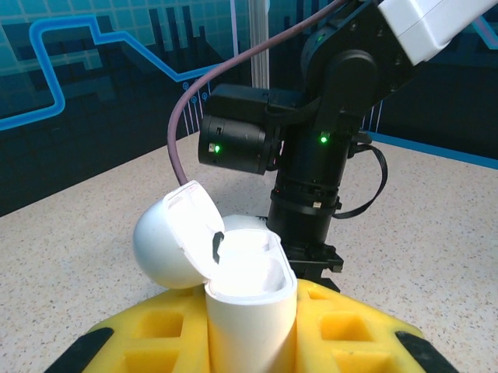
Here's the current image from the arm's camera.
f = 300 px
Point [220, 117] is 224 millimetres above the work surface.
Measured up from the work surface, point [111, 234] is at 0 millimetres.
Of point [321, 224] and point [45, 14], point [45, 14] is higher.
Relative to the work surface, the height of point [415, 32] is 281 millimetres.
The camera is 306 millimetres above the work surface.
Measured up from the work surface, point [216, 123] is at 221 millimetres.
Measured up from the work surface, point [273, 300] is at 251 millimetres.
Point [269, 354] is 239 millimetres above the work surface.
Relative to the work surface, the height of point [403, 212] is 0 millimetres.
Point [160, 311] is 244 millimetres above the work surface.
